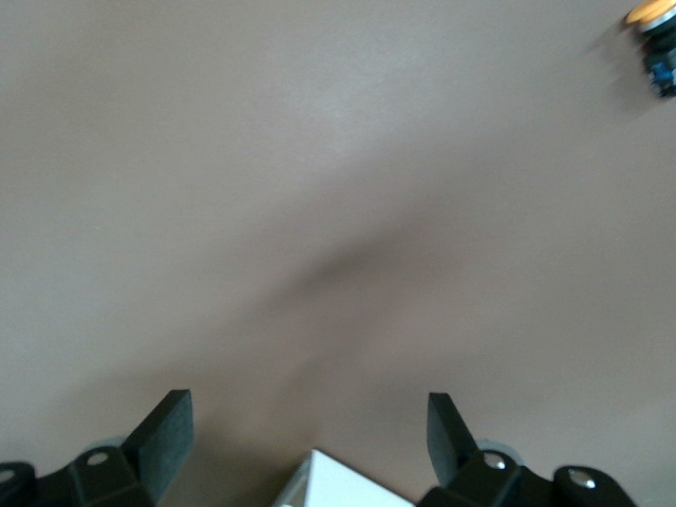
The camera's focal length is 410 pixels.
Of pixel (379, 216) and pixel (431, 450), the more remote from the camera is pixel (379, 216).
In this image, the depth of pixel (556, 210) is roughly 0.390 m.
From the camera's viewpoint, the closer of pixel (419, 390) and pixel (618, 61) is pixel (618, 61).
